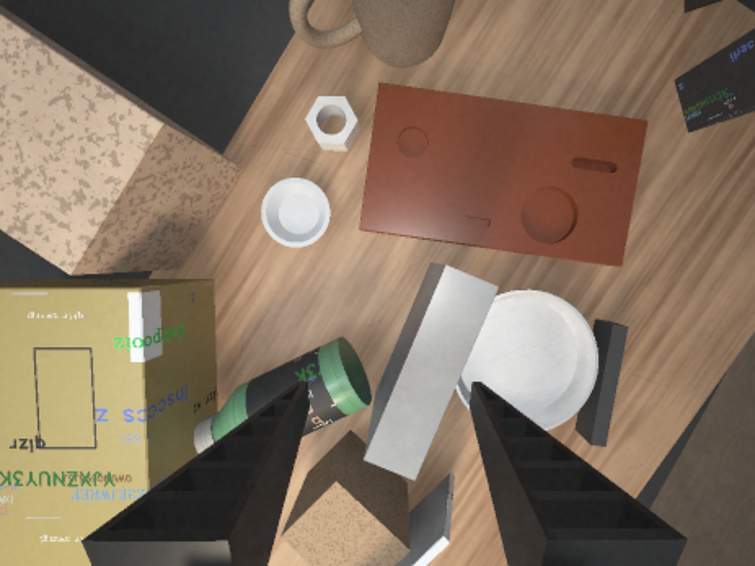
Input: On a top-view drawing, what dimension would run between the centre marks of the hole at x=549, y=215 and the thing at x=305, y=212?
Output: roughly 18 cm
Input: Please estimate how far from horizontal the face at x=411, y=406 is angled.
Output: roughly 0°
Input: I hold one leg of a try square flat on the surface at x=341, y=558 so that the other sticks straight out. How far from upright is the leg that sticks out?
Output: roughly 0°
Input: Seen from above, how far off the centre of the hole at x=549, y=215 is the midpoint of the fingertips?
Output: roughly 14 cm
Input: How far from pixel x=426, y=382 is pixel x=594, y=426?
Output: roughly 15 cm
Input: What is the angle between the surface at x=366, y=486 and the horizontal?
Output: roughly 90°
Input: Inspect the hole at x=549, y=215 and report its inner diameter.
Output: roughly 4 cm
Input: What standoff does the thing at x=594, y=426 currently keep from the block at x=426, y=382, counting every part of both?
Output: roughly 10 cm
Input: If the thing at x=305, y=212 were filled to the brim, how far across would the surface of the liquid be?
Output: roughly 4 cm
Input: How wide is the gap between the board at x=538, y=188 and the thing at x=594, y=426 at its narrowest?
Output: roughly 4 cm
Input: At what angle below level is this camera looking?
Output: roughly 84°
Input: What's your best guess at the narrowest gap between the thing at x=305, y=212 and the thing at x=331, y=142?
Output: roughly 3 cm
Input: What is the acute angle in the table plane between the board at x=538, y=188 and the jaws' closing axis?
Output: roughly 7°
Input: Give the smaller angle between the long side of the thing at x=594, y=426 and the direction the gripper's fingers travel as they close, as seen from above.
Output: roughly 82°
